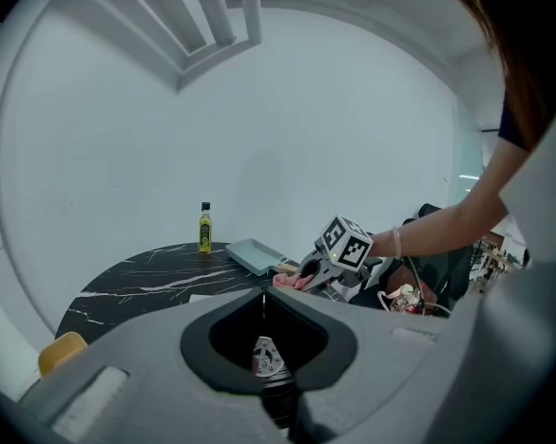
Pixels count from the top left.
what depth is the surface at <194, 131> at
0.728 metres
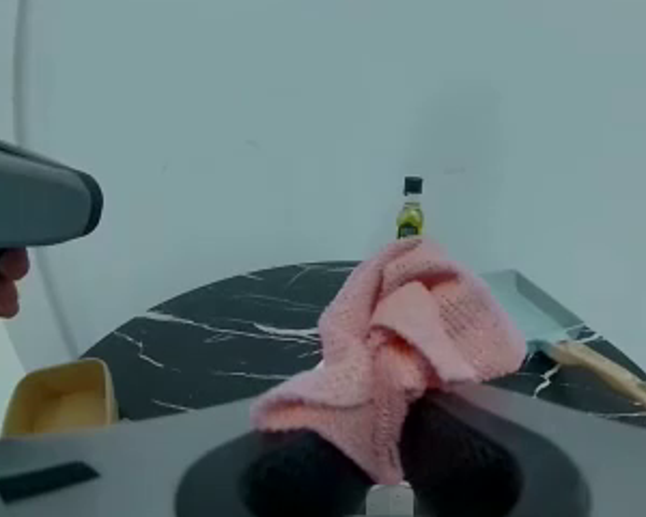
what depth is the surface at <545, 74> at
0.576 metres
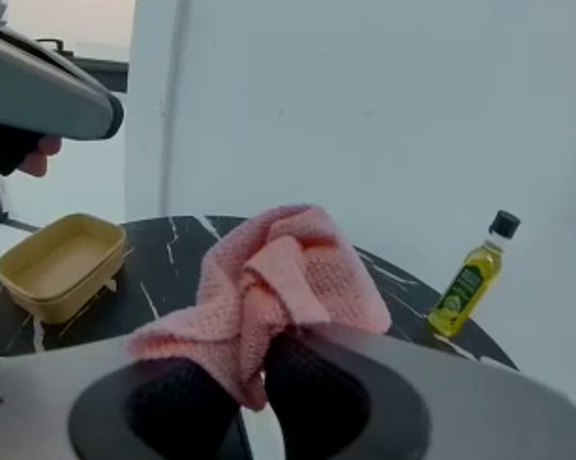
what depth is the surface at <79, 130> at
0.107 metres
